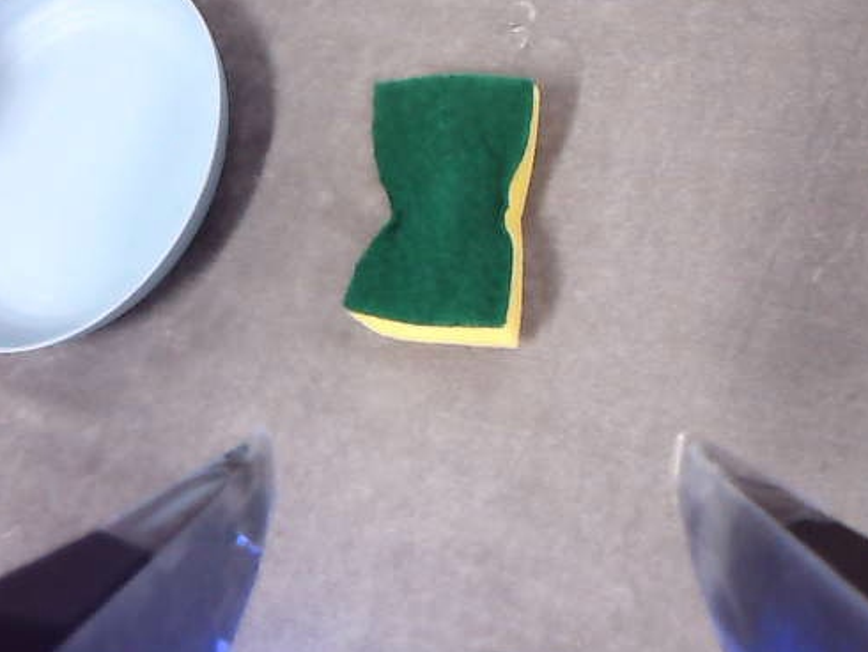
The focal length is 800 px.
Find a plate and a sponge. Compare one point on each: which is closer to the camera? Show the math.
Plate: pixel (59, 144), depth: about 40.8 cm
Sponge: pixel (441, 197), depth: about 30.4 cm
Comparison: 30.4 < 40.8
Closer: sponge
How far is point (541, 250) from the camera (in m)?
0.323
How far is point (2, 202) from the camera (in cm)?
41.1
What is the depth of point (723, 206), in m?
0.304
